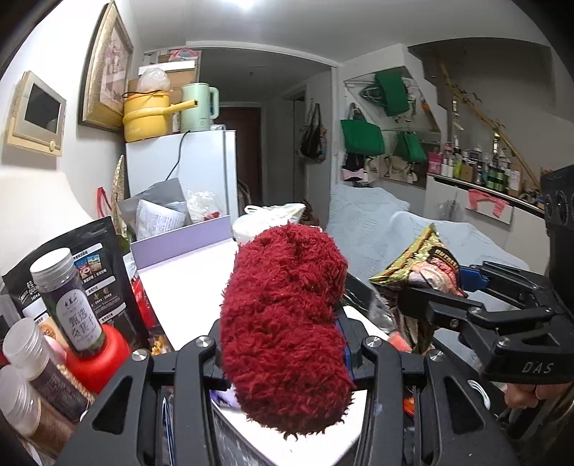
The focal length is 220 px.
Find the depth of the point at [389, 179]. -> about 2.181m
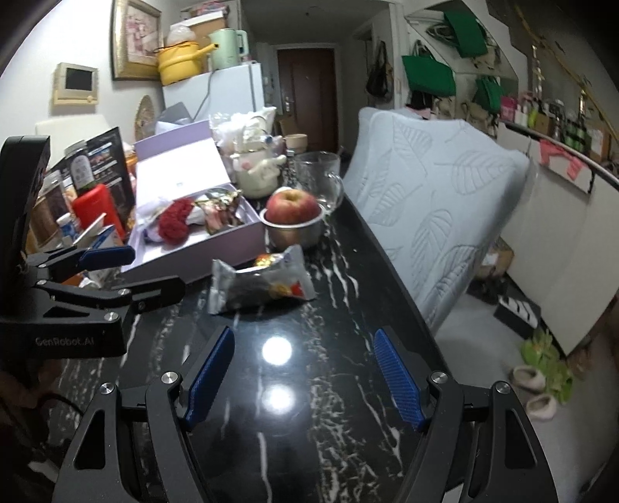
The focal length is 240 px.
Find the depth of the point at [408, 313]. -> about 0.256m
